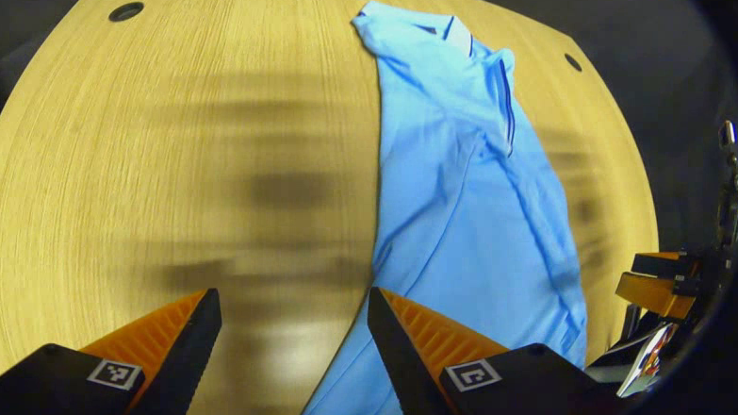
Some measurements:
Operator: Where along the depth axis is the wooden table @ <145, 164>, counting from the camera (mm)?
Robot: 207 mm
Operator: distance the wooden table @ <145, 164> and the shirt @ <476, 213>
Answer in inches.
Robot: 12.2 in
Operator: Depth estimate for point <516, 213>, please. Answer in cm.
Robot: 30.2 cm
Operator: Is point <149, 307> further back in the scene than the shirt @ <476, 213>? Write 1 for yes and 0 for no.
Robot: 0
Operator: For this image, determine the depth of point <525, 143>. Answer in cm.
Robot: 33.9 cm
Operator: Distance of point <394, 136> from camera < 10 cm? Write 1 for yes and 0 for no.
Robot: 0
